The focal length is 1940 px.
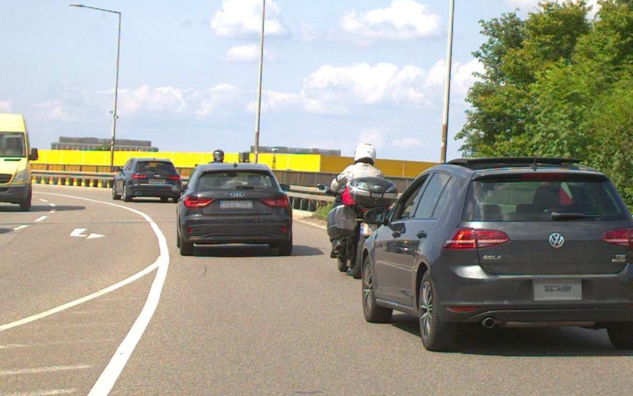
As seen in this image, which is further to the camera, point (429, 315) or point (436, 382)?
point (429, 315)

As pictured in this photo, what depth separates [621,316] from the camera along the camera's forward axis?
1387cm

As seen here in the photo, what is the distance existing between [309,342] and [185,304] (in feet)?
13.4

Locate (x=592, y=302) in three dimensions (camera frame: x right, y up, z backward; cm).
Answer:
(198, -74, -1393)

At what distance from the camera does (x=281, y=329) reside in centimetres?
1705

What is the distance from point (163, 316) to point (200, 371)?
15.0 feet

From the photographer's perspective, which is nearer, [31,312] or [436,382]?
[436,382]

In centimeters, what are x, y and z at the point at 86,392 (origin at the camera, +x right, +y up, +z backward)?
(-147, -123, -1246)

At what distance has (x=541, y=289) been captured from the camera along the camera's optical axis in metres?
13.7

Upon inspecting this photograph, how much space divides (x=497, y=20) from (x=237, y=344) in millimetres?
36804

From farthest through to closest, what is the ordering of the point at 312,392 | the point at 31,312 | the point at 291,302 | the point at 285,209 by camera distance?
the point at 285,209 → the point at 291,302 → the point at 31,312 → the point at 312,392

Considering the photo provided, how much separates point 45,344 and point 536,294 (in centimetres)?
409

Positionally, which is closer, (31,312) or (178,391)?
(178,391)

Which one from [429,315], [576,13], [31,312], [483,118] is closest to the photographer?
[429,315]

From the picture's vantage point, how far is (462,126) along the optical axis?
1984 inches

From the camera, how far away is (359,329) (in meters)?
17.2

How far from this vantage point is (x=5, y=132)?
173 ft

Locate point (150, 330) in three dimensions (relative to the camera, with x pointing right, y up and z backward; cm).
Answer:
(-144, -114, -1682)

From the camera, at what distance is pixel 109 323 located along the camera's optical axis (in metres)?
17.5

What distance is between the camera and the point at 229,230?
28525mm

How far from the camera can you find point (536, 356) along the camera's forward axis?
48.7ft

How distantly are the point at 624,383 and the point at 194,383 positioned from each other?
289 cm

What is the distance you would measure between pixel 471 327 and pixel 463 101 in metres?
36.6
